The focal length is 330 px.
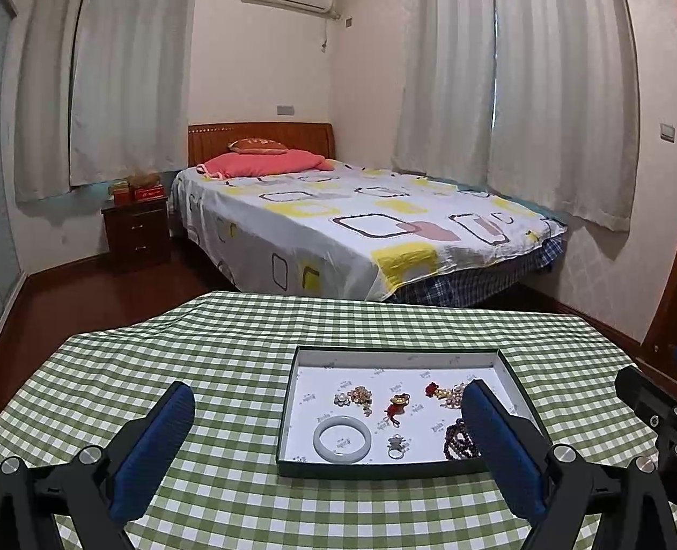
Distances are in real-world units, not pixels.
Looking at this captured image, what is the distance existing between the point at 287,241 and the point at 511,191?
4.704 ft

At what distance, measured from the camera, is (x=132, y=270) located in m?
1.948

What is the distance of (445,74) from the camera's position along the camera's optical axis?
1804 mm

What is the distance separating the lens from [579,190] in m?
1.396

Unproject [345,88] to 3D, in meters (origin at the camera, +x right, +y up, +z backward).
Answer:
(0.077, 1.726, -2.712)

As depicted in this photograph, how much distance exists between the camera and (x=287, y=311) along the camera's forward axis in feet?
2.236

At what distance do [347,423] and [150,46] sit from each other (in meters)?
2.594

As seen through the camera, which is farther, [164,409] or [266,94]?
[266,94]

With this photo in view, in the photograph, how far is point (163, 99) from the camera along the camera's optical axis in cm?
188.6

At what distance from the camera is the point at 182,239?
2.335 m

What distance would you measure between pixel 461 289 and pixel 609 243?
3.789ft

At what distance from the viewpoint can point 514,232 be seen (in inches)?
50.91

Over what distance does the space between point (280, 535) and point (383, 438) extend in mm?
176

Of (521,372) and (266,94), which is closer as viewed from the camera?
(521,372)

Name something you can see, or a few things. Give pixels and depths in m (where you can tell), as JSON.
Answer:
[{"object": "pale jade bangle", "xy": [343, 438]}, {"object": "bed", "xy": [355, 226], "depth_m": 0.965}, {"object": "nightstand", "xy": [138, 234], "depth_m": 1.894}, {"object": "shallow dark-rimmed box", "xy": [294, 419], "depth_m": 0.392}, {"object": "dark red bead bracelet", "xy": [458, 435]}, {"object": "table", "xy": [243, 537], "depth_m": 0.235}]

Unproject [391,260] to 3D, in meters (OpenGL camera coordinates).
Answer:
(0.125, 0.034, -0.769)

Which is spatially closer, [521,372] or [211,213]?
[521,372]

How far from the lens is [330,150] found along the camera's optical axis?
3.018 metres
